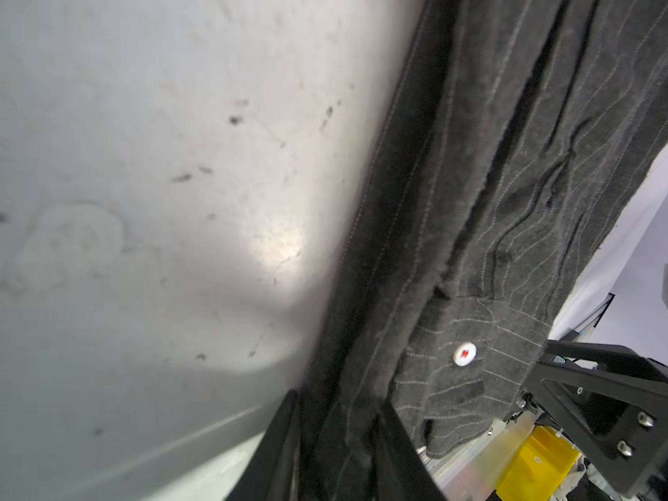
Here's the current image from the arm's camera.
[INFO] the point at 339,168 distance from viewpoint (centimetres): 6.9
[INFO] depth reading for the point at 379,184 (centimetres): 7.6
[INFO] the point at 264,220 depth estimate (centimetres): 6.4
